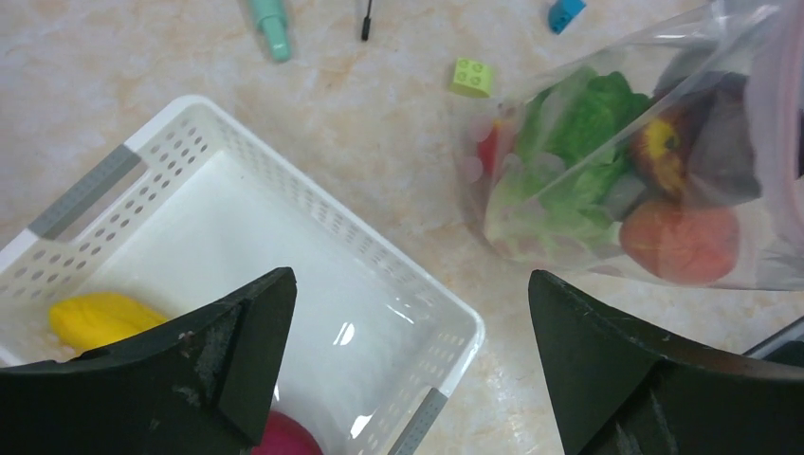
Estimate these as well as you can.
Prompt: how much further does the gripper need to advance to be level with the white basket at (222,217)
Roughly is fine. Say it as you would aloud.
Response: Sixteen centimetres

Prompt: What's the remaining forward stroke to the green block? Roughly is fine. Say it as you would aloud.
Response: Thirty-two centimetres

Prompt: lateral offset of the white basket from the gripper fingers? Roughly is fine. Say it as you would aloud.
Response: Seventeen centimetres to the left

